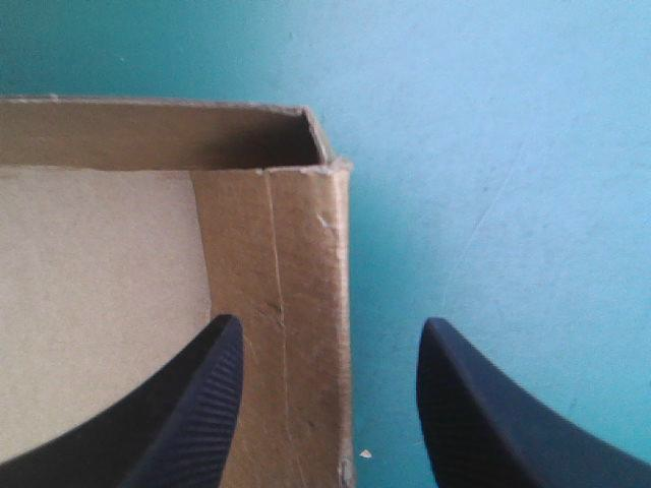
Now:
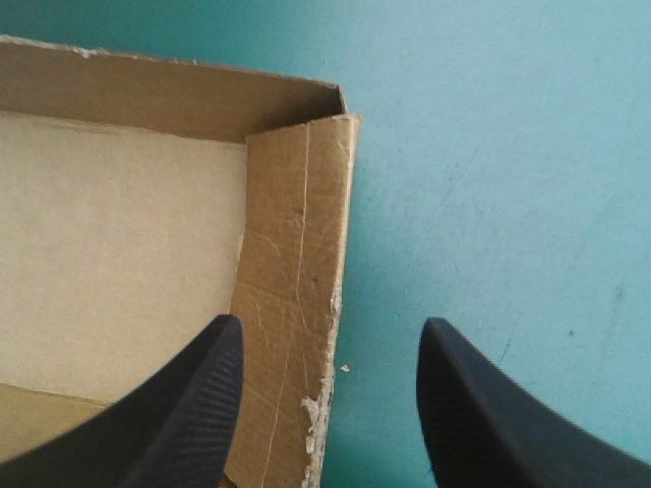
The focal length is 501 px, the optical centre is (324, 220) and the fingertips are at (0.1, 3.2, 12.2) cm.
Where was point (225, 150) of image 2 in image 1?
[165, 181]
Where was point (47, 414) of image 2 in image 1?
out of view
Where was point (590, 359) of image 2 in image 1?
out of view
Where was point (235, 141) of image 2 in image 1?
[176, 169]
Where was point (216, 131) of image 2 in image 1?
[146, 163]
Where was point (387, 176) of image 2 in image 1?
[397, 194]
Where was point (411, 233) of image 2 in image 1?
[437, 270]
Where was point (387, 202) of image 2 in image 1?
[400, 231]
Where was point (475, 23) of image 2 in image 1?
out of view
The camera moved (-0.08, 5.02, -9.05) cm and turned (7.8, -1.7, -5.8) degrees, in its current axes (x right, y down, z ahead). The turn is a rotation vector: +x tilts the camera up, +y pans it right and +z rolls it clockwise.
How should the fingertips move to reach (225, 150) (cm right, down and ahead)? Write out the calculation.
In image 1: (165, 181)
Lens distortion: small
With the camera's turn undone = (165, 181) rotated by (-7.8, 1.7, 5.8) degrees = (183, 234)
Disparity in y = 234 - 150 = 84 px
Pixels from centre = 234 - 220 = 14 px
Depth = (focal length * move down - pixels from centre * move ahead) / disparity = (501 * 5.02 - 14 * (-9.05)) / 84 = (2515.02 - (-126.7)) / 84 = 2641.72 / 84 = 31.4 cm
Right of the camera = (x - centre x) * depth / focal length = (225 - 324) * 31.4 / 501 = -6.2 cm
Down from the camera = (y - centre y) * depth / focal length = (150 - 220) * 31.4 / 501 = -4.4 cm
Offset = (right, down, depth) - fingertips = (-6.2, -4.4, 31.4) - (0.1, 3.2, 12.2) = (-6.3, -7.6, 19.2) cm
Between the fingers? no
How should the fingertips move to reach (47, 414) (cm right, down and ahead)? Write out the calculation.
In image 1: out of view, so can't triangulate
Estimated depth ≈ 28.7 cm
Right of the camera ≈ -15.7 cm
Down from the camera ≈ 11.0 cm
Offset = (right, down, depth) - fingertips = (-15.7, 11.0, 28.7) - (0.1, 3.2, 12.2) = (-15.8, 7.8, 16.5) cm
Between the fingers? no
